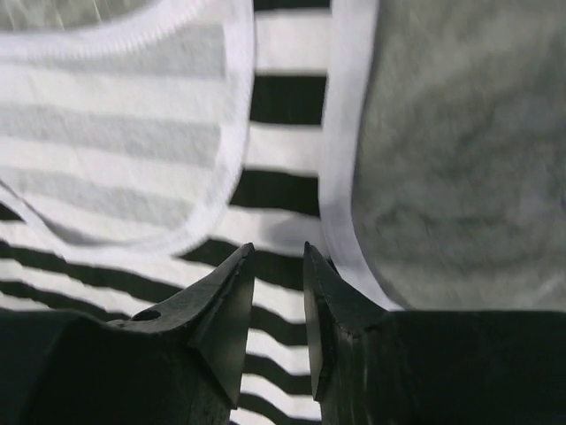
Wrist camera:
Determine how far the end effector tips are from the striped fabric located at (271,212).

0.019 metres.

